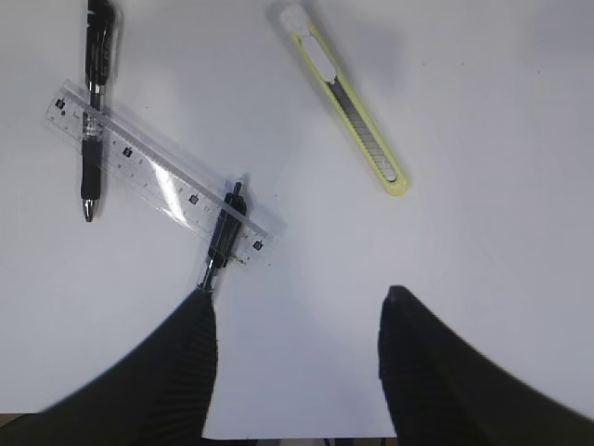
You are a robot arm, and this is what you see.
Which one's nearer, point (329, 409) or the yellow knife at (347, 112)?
The yellow knife at (347, 112).
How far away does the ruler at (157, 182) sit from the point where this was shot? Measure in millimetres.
Approx. 288 millimetres.
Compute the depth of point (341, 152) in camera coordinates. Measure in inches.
Approx. 11.2 inches.
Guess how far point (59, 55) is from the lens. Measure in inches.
Approx. 11.3 inches.
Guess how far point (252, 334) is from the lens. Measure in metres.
Approx. 0.314 metres.
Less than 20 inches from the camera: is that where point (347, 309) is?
Yes.
